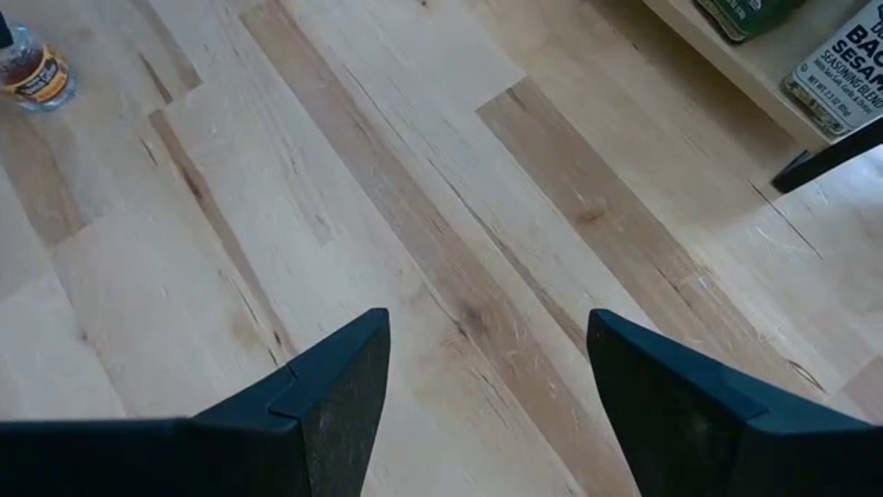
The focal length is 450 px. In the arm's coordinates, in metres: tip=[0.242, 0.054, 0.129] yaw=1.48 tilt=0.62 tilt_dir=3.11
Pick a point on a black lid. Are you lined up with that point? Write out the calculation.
Black lid: pixel (7, 40)
Going straight down, the gripper lands at: (479, 351)
Error right in the image ≈ -0.277 m
Error up in the image ≈ 0.176 m
Image right, in the arm's axes = (cos(yaw), sin(yaw)) = (cos(1.48), sin(1.48)) = (0.091, 0.996)
Image up, in the arm's axes = (-sin(yaw), cos(yaw)) = (-0.996, 0.091)
Move = error right * image right + error up * image up = -0.277 * (0.091, 0.996) + 0.176 * (-0.996, 0.091) = (-0.201, -0.260) m
Goal = tip + move = (0.242, 0.054) + (-0.201, -0.260) = (0.041, -0.206) m
Distance to move = sqrt((-0.201)^2 + (-0.260)^2) = 0.329 m
Lined up (within 0.02 m)? 0.329 >= 0.02, so no
